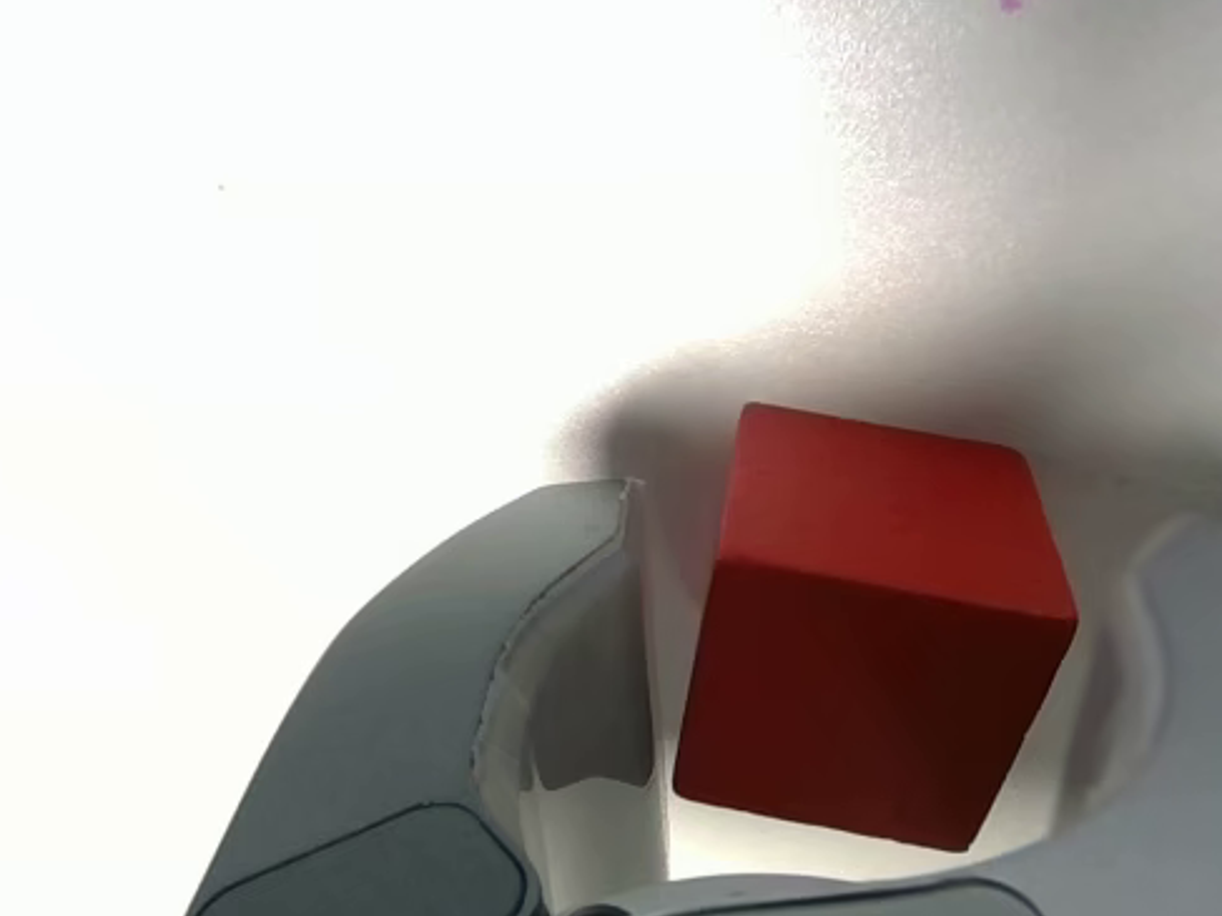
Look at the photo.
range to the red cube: 4 inches
